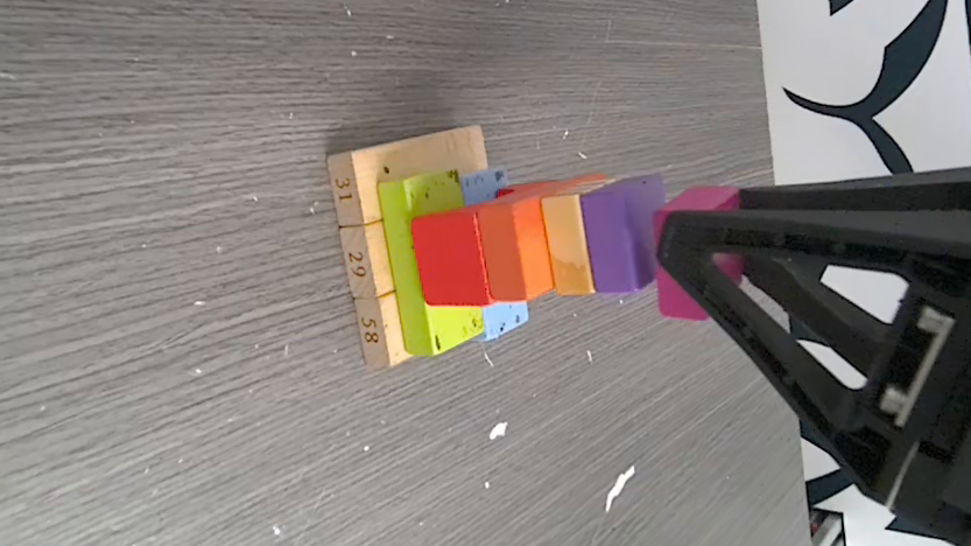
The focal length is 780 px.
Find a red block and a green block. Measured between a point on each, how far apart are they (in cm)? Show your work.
Red block: pixel (450, 246), depth: about 26.0 cm
Green block: pixel (435, 328), depth: about 28.0 cm
Gap across the image: about 2.8 cm
Depth gap = 28.0 - 26.0 = 2.0 cm
Total distance = sqrt(gap across the image^2 + depth gap^2) = sqrt(2.8^2 + 2.0^2) = 3.4 cm
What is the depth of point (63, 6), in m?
0.215
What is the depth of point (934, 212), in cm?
17.1
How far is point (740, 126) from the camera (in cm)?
57.4
